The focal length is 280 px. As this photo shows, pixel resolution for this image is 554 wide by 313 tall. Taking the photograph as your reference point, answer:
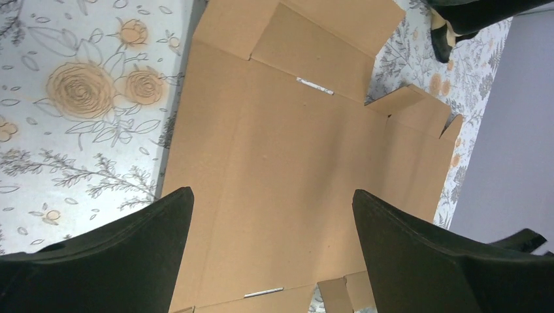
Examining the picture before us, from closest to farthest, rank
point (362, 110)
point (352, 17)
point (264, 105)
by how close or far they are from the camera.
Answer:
point (264, 105) < point (352, 17) < point (362, 110)

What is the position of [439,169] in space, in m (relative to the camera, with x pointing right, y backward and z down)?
(0.321, -0.554, 0.020)

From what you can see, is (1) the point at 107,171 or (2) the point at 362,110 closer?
(1) the point at 107,171

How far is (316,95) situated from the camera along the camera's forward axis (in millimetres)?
323

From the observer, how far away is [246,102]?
0.273 metres

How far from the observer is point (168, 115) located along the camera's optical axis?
0.769 ft

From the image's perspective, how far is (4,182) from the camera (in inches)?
7.22

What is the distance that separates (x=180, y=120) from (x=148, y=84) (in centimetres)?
3.7

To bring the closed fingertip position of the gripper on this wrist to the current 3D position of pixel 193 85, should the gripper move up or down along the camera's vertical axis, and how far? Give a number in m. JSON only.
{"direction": "up", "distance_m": 0.083}

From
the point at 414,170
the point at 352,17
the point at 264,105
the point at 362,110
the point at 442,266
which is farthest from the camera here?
the point at 414,170

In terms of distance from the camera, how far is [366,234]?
0.426 ft

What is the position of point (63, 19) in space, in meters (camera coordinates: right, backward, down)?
(-0.141, -0.182, -0.092)

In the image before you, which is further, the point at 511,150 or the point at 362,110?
the point at 511,150

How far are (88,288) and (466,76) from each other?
65.2 cm

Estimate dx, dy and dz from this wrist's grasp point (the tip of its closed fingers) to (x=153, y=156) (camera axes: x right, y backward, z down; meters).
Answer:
(-0.103, -0.085, -0.021)

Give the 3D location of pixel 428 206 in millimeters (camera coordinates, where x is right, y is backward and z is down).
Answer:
(302, -560, 94)

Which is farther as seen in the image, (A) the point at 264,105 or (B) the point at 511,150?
(B) the point at 511,150

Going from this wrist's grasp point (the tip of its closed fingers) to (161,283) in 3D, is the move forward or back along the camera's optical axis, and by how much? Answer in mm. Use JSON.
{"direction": "back", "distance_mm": 40}

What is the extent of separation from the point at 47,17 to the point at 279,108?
0.195 m

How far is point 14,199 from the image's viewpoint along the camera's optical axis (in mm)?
188

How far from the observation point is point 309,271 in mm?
386

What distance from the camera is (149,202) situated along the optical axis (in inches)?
9.47

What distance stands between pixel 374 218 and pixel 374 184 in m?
0.332

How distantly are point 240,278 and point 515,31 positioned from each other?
801 mm

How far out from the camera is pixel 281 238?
34.2 cm

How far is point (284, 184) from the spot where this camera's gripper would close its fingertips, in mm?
176

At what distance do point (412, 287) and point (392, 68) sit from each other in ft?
1.222
